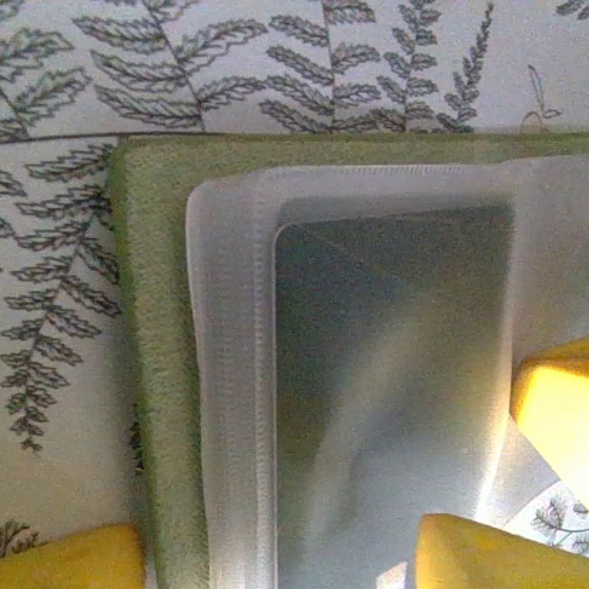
The TCP, moving up or down in the tool frame to center on the grey credit card at 390,400, needs to go 1.3cm up.
The lateral and vertical move bringing the gripper in line with the card holder at 156,357 is 1.8cm left and 3.4cm up.
With respect to the fingers, the grey credit card at 390,400 is located on the right.
The remaining forward travel before the fingers are even with the grey credit card at 390,400 is 2.6cm.
